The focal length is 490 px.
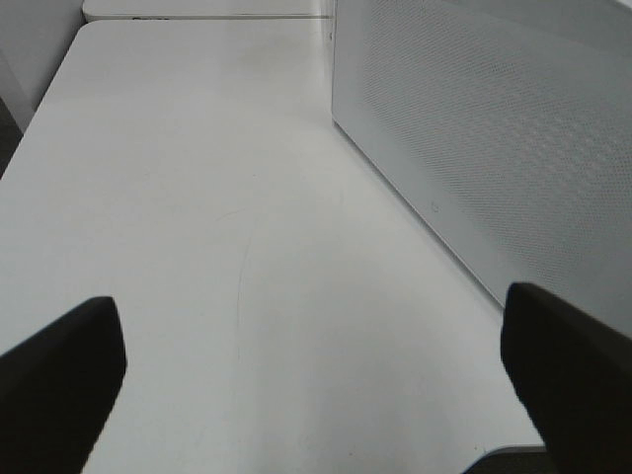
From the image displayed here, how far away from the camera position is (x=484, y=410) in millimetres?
348

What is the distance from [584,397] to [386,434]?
0.893ft

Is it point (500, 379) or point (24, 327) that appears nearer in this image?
point (500, 379)

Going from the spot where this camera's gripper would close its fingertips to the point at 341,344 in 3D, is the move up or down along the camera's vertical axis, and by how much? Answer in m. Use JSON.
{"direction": "down", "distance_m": 0.069}

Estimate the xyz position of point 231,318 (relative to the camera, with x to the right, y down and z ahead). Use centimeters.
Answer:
(-6.7, 8.4, 39.5)

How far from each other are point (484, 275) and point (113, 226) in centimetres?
33.6

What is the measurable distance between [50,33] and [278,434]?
57.3 cm

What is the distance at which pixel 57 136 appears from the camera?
544 millimetres

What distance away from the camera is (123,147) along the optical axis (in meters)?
0.53

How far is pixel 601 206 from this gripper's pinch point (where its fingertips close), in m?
0.23

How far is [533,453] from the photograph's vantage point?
0.33 metres

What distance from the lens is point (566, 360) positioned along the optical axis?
9.6 centimetres

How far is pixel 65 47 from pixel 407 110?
504 millimetres

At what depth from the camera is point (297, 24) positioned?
699 millimetres

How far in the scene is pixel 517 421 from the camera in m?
0.34

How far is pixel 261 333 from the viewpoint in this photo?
387mm

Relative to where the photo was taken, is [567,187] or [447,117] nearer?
[567,187]

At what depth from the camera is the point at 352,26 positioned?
44.4 centimetres

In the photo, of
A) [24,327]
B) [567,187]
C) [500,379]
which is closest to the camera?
[567,187]

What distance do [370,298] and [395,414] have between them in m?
0.09

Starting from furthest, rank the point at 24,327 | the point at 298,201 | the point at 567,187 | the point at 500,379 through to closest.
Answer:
1. the point at 298,201
2. the point at 24,327
3. the point at 500,379
4. the point at 567,187

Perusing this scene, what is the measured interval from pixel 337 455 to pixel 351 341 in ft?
0.27

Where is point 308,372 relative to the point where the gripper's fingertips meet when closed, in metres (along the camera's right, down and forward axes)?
(-0.004, 0.086, 0.245)

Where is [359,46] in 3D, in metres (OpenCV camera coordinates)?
(0.042, -0.153, 0.445)

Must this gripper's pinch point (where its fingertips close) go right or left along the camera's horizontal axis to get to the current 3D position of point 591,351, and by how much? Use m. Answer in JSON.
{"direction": "right", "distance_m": 0.050}

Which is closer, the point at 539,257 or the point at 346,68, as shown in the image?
the point at 539,257

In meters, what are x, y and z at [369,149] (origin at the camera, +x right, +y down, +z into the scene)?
(0.057, -0.068, 0.501)
